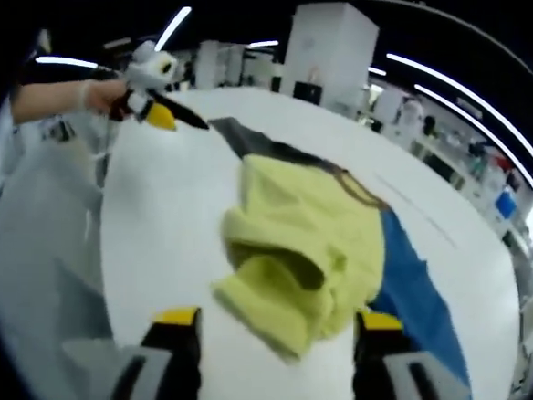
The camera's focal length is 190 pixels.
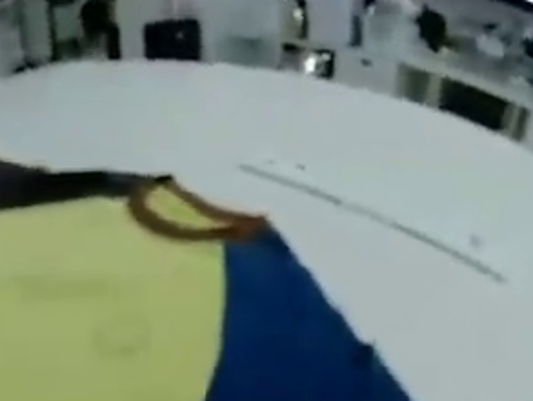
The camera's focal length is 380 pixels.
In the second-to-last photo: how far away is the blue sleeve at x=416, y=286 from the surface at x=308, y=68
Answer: 3.069 m.
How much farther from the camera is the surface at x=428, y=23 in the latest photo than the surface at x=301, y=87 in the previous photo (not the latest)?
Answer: 2.469 m.
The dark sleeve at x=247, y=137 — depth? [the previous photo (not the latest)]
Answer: 0.477 m.
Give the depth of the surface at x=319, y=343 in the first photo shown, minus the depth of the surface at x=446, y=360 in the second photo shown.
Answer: -0.071 m.
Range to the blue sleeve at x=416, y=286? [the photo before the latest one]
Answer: 0.186 m.
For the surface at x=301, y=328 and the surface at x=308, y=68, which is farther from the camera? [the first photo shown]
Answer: The surface at x=308, y=68.
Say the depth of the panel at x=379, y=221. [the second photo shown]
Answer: 0.346 m.
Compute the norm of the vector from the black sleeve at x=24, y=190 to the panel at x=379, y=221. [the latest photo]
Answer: 0.368 m.
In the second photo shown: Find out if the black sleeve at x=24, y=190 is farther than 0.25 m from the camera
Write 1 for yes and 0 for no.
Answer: 1
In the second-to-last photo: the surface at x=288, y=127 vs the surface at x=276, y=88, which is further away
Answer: The surface at x=276, y=88.
